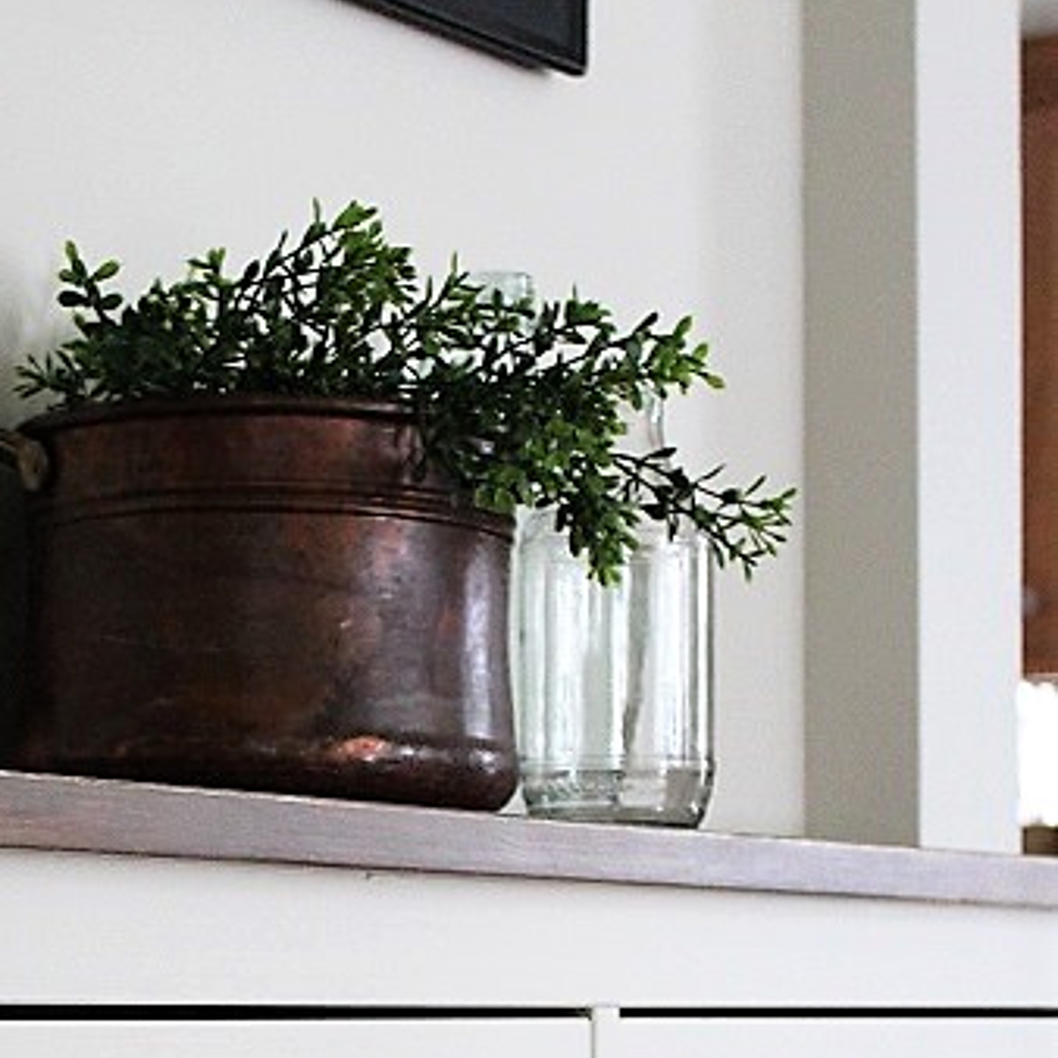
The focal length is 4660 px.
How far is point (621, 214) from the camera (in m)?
2.124
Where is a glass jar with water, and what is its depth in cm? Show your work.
Pixel: (611, 677)
Endpoints: (543, 511), (627, 818)
Apparent size = sqrt((627 - 543)^2 + (818 - 511)^2) = 318 px
Physical size: about 12.6 cm
Distance = focal length * physical size / apparent size = 4660 * 12.6 / 318 = 184.6 cm
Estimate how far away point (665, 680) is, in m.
1.857
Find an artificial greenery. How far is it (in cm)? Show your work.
Pixel: (439, 367)
Endpoints: (64, 273), (790, 493)
Apparent size = sqrt((790 - 64)^2 + (493 - 273)^2) = 759 px
Physical size: about 27.1 cm
Distance = focal length * physical size / apparent size = 4660 * 27.1 / 759 = 166.4 cm
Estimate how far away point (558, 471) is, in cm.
163.5
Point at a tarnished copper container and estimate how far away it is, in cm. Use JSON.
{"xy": [258, 602], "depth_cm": 162.2}
